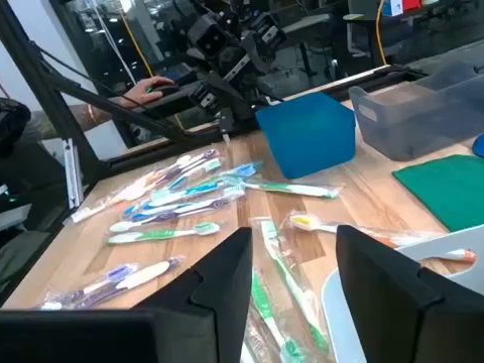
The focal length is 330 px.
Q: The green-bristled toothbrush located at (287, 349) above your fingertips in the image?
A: no
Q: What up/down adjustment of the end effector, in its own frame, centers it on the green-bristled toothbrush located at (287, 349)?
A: down by 14.7 centimeters
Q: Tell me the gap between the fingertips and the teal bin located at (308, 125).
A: 35.6 centimeters
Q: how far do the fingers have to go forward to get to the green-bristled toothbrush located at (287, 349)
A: 8.7 centimeters
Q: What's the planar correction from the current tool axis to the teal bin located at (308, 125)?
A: right by 4.3 centimeters / down by 3.1 centimeters
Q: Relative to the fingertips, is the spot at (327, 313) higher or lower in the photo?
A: lower
